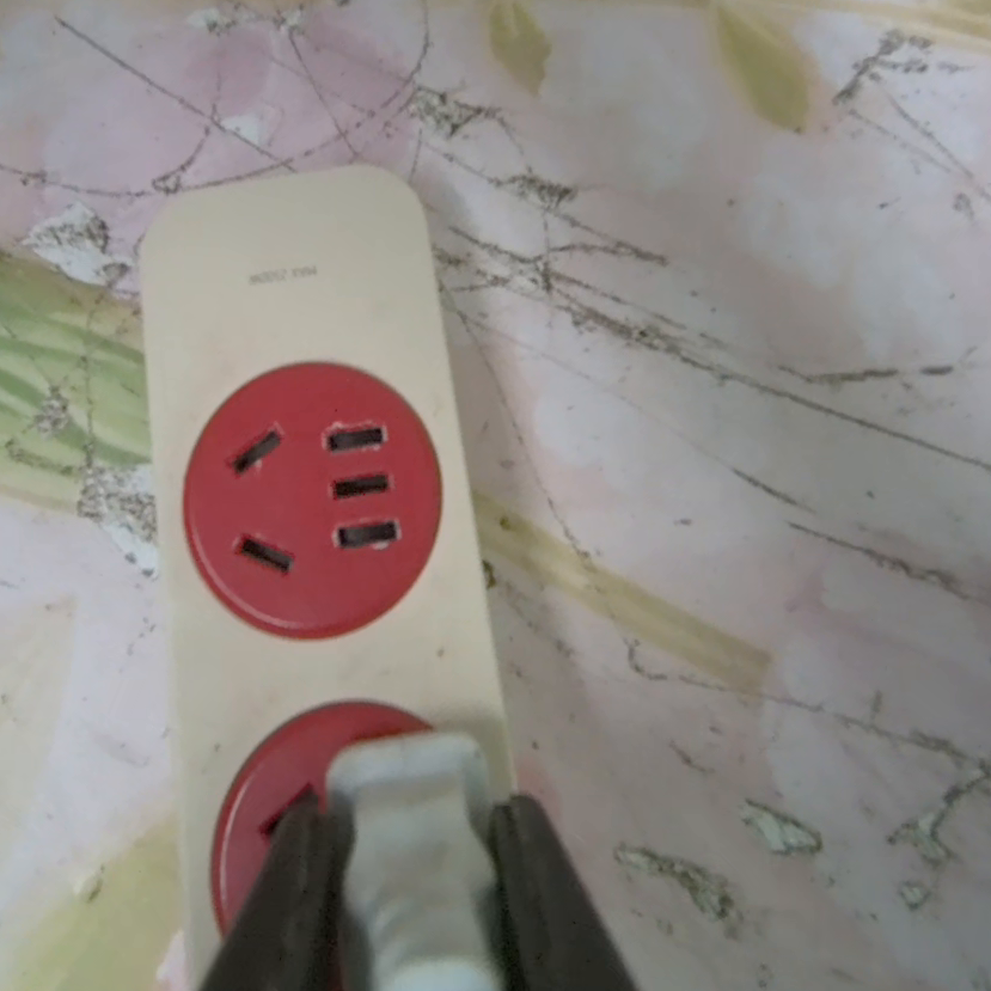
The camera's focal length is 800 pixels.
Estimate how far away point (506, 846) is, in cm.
8.4
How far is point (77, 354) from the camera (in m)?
0.15
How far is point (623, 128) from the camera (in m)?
0.16
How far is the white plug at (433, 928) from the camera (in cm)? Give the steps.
Real size ≈ 1.2 cm
Opposite edges: (358, 935), (491, 923)
Apparent size = sqrt((491 - 358)^2 + (935 - 923)^2) = 134 px
Depth = focal length * real size / apparent size = 800 * 1.2 / 134 = 7.2 cm
